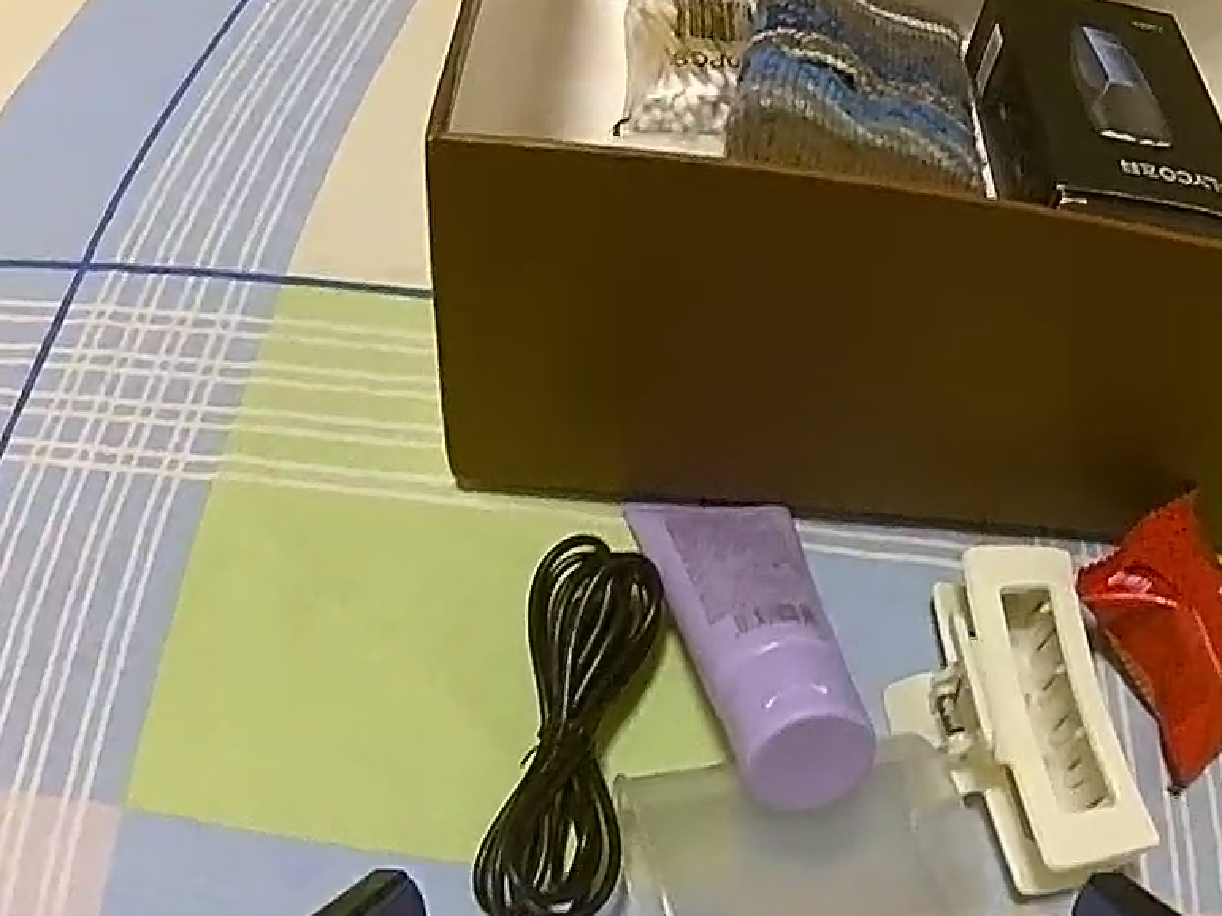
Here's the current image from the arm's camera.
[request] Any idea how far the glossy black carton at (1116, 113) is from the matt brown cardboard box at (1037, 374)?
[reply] 16.3 cm.
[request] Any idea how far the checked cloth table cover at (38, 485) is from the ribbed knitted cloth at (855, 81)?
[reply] 28.9 cm.
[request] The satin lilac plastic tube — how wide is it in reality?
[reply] 3.1 cm.
